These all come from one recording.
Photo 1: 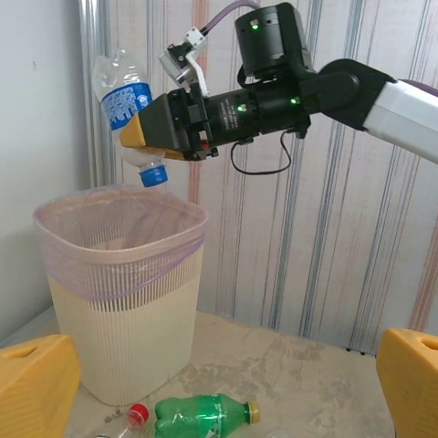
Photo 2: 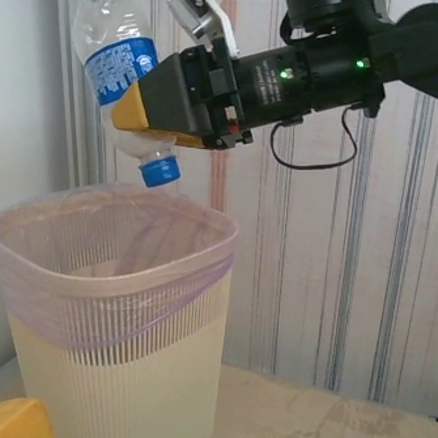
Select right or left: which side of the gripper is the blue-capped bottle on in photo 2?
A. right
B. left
B.
